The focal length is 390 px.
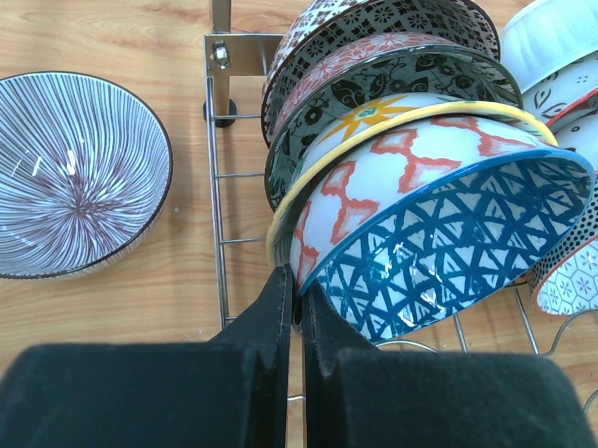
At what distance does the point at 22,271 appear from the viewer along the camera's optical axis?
0.178m

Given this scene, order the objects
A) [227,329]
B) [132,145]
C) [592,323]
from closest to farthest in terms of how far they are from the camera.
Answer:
[227,329] → [132,145] → [592,323]

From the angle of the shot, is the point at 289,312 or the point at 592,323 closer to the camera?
the point at 289,312

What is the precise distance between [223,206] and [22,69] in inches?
6.71

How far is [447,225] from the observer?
17.4 centimetres

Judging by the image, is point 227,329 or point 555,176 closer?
point 227,329

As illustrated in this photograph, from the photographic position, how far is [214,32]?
209 millimetres

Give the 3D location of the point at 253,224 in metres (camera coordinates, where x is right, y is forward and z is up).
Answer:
(-0.029, 0.253, 0.000)

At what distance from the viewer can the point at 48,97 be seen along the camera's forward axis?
0.690ft

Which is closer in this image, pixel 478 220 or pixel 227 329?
pixel 227 329

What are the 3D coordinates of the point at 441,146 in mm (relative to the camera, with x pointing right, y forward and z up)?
(39, 107, 21)

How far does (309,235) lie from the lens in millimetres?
122

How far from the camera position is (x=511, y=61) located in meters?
0.186

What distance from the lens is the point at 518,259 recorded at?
0.165 meters

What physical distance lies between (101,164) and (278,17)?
0.198 meters

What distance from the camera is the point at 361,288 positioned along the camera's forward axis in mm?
174

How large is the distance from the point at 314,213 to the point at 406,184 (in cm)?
3.3

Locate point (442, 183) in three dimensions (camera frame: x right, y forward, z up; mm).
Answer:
(37, 100, 10)

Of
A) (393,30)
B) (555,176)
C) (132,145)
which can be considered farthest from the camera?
(132,145)

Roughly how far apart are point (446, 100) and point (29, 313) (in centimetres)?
22.8

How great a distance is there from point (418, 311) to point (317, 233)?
8.7cm

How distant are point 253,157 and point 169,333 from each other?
0.128 m

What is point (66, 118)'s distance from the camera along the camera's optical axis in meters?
0.221
